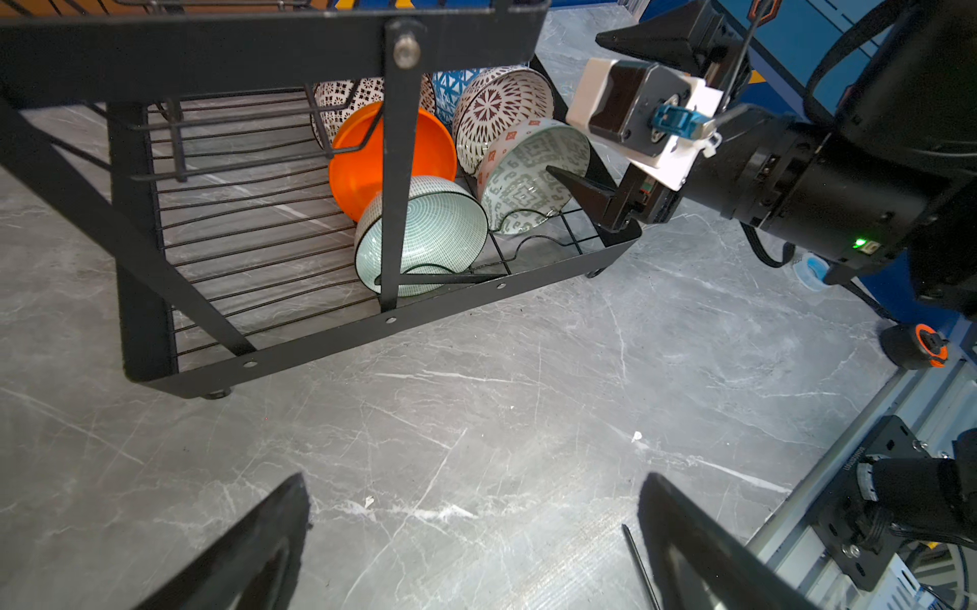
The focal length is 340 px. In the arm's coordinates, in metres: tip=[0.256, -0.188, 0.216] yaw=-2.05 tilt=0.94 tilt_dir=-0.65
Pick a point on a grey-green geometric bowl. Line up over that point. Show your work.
Grey-green geometric bowl: at (446, 234)
Going straight down, the gripper lands at: (414, 483)
Error right in the picture ≈ 0.010 m
Error up in the picture ≈ 0.189 m
Picture right, in the arm's axes = (cos(yaw), sin(yaw)) = (cos(-2.05), sin(-2.05)) = (-0.461, -0.887)
Picture up, in the arm's axes = (-sin(yaw), cos(yaw)) = (0.887, -0.461)
Move = error right × picture right + error up × picture up = 0.010 × (-0.461, -0.887) + 0.189 × (0.887, -0.461) = (0.163, -0.096) m
New position = tip + move = (0.256, -0.188) + (0.163, -0.096) = (0.419, -0.284) m
Length of the move = √(0.163² + (-0.096)²) = 0.189 m
Already lined up (within 0.02 m)? 0.189 ≥ 0.02, so no
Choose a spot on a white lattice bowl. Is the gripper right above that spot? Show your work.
White lattice bowl: at (517, 185)
Going straight down, the gripper lands at: (414, 483)
Error right in the picture ≈ 0.084 m
Error up in the picture ≈ 0.261 m
Picture right, in the arm's axes = (cos(yaw), sin(yaw)) = (cos(-2.05), sin(-2.05)) = (-0.461, -0.887)
Picture up, in the arm's axes = (-sin(yaw), cos(yaw)) = (0.887, -0.461)
Move = error right × picture right + error up × picture up = 0.084 × (-0.461, -0.887) + 0.261 × (0.887, -0.461) = (0.193, -0.195) m
New position = tip + move = (0.256, -0.188) + (0.193, -0.195) = (0.449, -0.383) m
Length of the move = √(0.193² + (-0.195)²) = 0.274 m
Lined up (within 0.02 m)? 0.274 ≥ 0.02, so no
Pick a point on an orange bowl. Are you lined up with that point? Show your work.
Orange bowl: at (354, 168)
Going straight down, the gripper lands at: (414, 483)
Error right in the picture ≈ -0.073 m
Error up in the picture ≈ 0.235 m
Picture right, in the arm's axes = (cos(yaw), sin(yaw)) = (cos(-2.05), sin(-2.05)) = (-0.461, -0.887)
Picture up, in the arm's axes = (-sin(yaw), cos(yaw)) = (0.887, -0.461)
Move = error right × picture right + error up × picture up = -0.073 × (-0.461, -0.887) + 0.235 × (0.887, -0.461) = (0.242, -0.044) m
New position = tip + move = (0.256, -0.188) + (0.242, -0.044) = (0.498, -0.232) m
Length of the move = √(0.242² + (-0.044)²) = 0.246 m
Lined up (within 0.02 m)? 0.246 ≥ 0.02, so no
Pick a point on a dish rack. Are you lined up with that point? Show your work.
Dish rack: at (222, 227)
Going straight down, the gripper lands at: (414, 483)
Error right in the picture ≈ -0.190 m
Error up in the picture ≈ 0.200 m
Picture right, in the arm's axes = (cos(yaw), sin(yaw)) = (cos(-2.05), sin(-2.05)) = (-0.461, -0.887)
Picture up, in the arm's axes = (-sin(yaw), cos(yaw)) = (0.887, -0.461)
Move = error right × picture right + error up × picture up = -0.190 × (-0.461, -0.887) + 0.200 × (0.887, -0.461) = (0.265, 0.076) m
New position = tip + move = (0.256, -0.188) + (0.265, 0.076) = (0.521, -0.112) m
Length of the move = √(0.265² + 0.076²) = 0.276 m
Lined up (within 0.02 m)? 0.276 ≥ 0.02, so no
